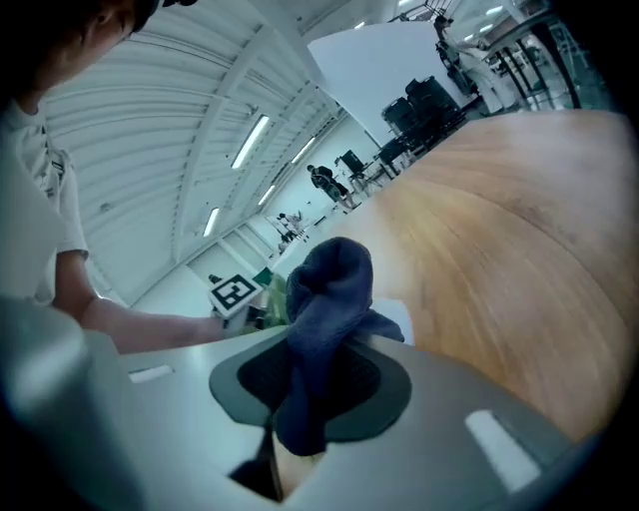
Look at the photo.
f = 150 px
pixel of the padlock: Not visible
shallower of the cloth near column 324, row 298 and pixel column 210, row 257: The cloth near column 324, row 298
